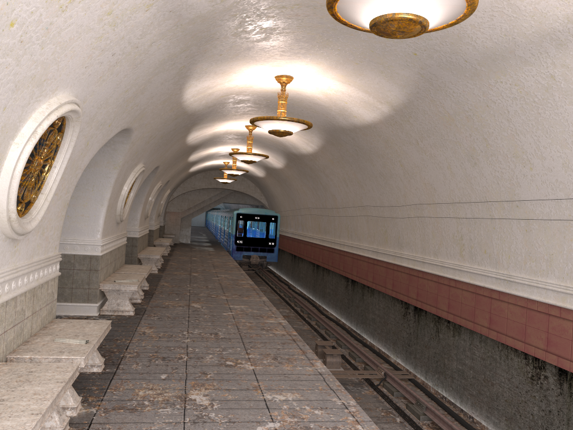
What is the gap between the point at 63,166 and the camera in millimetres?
4753

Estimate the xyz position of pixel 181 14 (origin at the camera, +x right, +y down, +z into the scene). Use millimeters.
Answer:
(-936, -1781, 4645)

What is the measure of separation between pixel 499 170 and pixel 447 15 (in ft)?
12.0

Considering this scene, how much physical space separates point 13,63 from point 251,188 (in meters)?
24.5

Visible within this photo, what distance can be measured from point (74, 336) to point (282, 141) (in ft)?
32.9

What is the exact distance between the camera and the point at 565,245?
5805 millimetres

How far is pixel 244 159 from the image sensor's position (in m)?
12.9

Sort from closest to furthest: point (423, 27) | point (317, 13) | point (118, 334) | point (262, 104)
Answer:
1. point (423, 27)
2. point (317, 13)
3. point (118, 334)
4. point (262, 104)

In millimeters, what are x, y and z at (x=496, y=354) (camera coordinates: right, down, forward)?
(2915, 1944, 7235)

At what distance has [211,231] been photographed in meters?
48.1

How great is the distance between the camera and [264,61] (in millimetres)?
7392

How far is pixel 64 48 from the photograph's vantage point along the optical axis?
352 centimetres

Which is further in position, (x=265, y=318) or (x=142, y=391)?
(x=265, y=318)

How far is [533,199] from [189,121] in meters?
6.58

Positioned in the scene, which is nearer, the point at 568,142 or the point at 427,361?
the point at 568,142

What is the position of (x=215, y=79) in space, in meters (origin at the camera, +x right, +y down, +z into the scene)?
(-1.05, -2.02, 7.76)

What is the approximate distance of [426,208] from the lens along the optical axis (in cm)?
913

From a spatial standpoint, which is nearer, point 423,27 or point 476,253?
point 423,27

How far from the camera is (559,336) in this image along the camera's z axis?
19.3ft

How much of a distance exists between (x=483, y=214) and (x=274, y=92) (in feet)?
14.0

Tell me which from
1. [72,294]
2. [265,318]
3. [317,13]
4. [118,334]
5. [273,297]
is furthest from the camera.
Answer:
[273,297]

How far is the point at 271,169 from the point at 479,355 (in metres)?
13.3

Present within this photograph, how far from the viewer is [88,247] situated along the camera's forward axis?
27.7 ft
